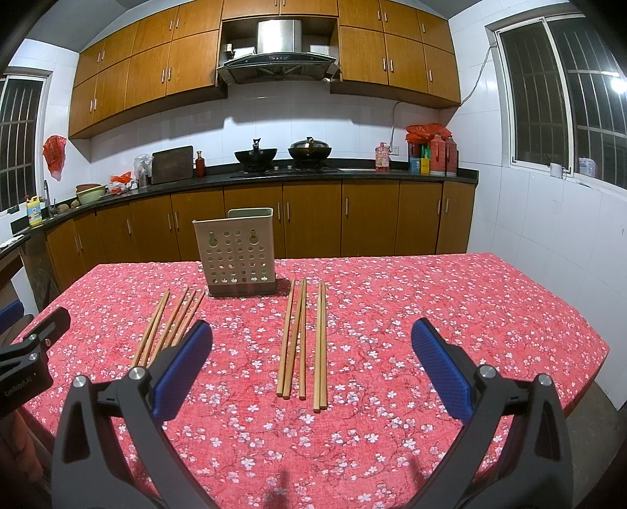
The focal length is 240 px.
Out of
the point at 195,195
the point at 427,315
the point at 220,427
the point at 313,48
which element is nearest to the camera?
the point at 220,427

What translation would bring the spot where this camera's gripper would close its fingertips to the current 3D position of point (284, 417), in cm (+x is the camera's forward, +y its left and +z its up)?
(6.9, 2.9, -12.5)

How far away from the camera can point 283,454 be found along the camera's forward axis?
0.522ft

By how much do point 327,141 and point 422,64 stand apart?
112.7 centimetres

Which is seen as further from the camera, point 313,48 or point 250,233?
point 313,48

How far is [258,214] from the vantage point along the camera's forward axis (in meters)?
0.415

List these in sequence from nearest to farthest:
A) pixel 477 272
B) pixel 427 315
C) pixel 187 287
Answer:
1. pixel 427 315
2. pixel 187 287
3. pixel 477 272

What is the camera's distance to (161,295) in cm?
40.3

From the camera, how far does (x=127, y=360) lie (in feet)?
0.780

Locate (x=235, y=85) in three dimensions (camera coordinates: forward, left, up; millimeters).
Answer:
(1607, 658, 1459)

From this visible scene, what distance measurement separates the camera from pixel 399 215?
5.310 feet

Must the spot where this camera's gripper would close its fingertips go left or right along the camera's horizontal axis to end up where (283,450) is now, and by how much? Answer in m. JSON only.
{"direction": "left", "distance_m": 0.027}

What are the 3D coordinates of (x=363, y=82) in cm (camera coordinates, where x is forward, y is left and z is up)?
(142.8, -38.2, 129.0)

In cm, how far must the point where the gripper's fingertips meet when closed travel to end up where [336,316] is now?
24.3

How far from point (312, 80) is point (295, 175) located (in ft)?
3.400

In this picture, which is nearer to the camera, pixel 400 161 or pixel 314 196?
pixel 314 196

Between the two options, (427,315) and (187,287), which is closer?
(427,315)

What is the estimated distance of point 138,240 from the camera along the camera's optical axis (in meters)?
1.423

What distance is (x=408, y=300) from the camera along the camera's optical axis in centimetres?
39.4

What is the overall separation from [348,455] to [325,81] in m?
2.284

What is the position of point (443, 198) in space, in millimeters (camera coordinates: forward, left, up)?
(1604, -994, 431)

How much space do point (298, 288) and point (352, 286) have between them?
0.332ft

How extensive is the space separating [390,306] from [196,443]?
1.124 ft

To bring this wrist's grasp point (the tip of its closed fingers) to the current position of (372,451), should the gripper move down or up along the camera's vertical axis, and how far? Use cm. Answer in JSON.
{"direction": "down", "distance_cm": 14.2}

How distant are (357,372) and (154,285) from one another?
1.444 ft

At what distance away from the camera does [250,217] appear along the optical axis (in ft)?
1.186

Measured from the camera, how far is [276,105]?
5.674 ft
